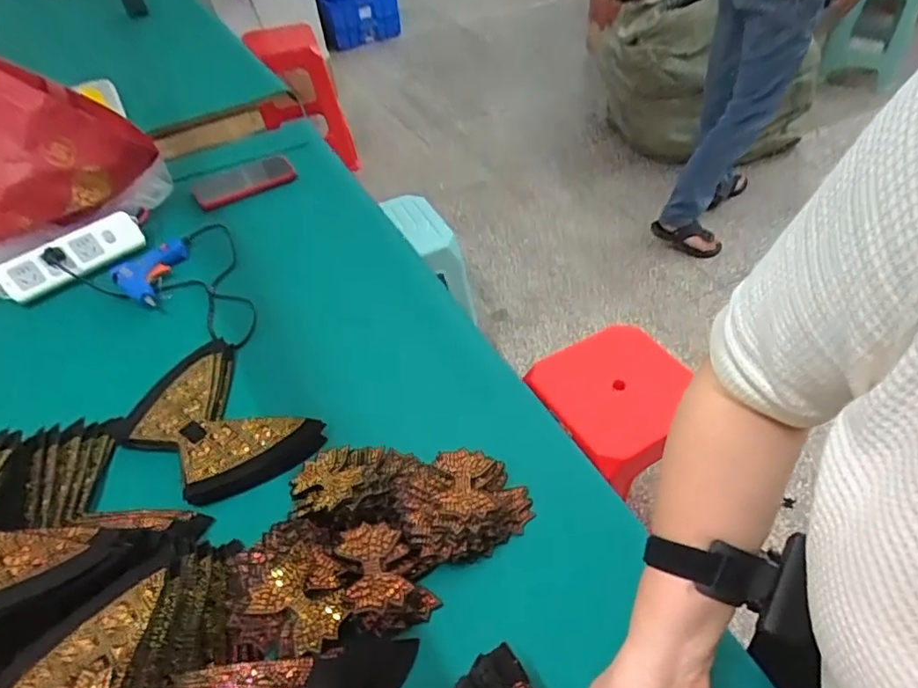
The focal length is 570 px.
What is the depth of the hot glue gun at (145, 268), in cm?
83.1
